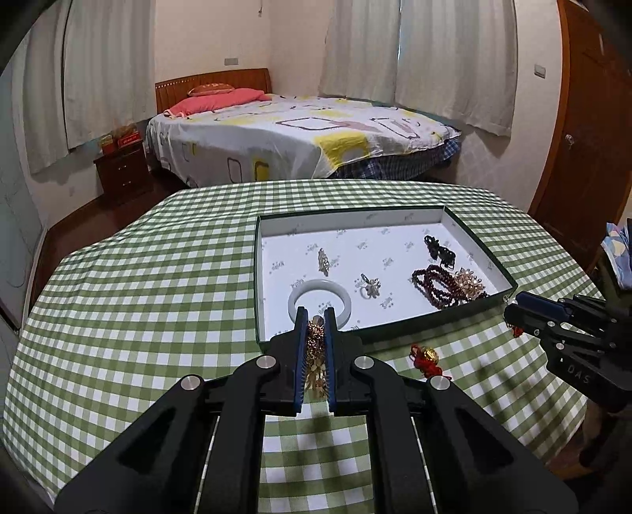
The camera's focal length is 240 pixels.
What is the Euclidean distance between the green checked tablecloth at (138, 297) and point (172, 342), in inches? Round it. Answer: about 4 inches
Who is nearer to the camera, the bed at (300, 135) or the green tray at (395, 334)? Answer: the green tray
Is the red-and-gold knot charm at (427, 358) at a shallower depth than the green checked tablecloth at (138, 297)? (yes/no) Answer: yes
